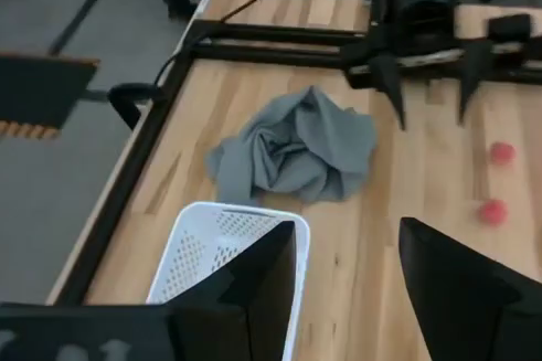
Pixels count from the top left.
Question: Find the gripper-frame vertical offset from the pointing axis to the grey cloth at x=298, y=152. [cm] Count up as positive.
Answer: -8.8

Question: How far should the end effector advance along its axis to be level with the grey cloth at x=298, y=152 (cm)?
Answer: 37.7

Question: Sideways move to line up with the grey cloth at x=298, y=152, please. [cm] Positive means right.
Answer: -3.1

